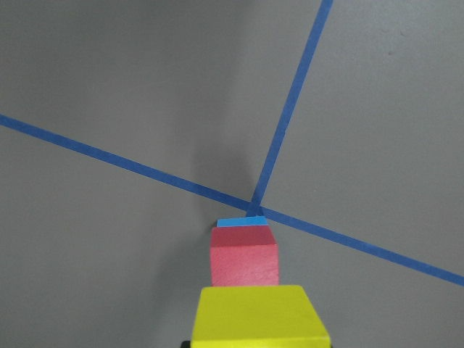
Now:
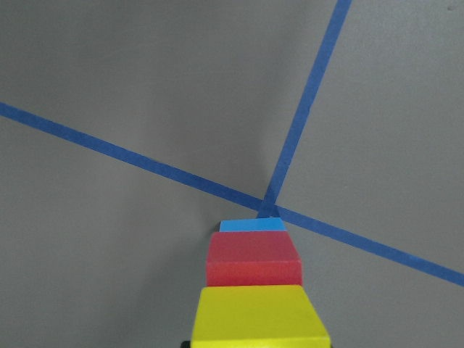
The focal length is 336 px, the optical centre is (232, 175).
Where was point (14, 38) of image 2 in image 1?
[49, 76]
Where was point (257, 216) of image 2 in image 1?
[245, 215]
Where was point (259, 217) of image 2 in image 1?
[247, 215]
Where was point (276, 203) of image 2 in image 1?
[261, 204]
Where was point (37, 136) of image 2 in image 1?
[67, 154]
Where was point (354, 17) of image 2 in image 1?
[319, 59]
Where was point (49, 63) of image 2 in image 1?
[78, 95]
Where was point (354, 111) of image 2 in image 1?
[320, 131]
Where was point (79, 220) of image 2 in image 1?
[102, 221]
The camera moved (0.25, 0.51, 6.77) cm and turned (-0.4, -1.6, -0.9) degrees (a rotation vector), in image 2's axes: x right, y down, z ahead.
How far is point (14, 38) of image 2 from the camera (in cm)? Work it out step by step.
In image 1: (49, 76)
Lens distortion: small
With the camera's turn undone = (49, 76) rotated by (0.4, 1.6, 0.9) degrees = (62, 72)
Disparity in x = 62 − 14 = 48 px
Pixels from centre = 62 − 232 = -170 px
Depth = (focal length × move right − pixels from centre × move ahead) ÷ disparity = (336 × 0.25 − (-170) × 6.77) ÷ 48 = (84 − (-1150.9)) ÷ 48 = 1234.9 ÷ 48 = 25.7 cm
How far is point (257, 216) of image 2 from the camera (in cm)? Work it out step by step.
In image 1: (245, 215)
Lens distortion: small
With the camera's turn undone = (245, 215) rotated by (0.4, 1.6, 0.9) degrees = (254, 213)
Disparity in x = 254 − 257 = -3 px, too small to triangulate
Depth ≈ 26.9 cm
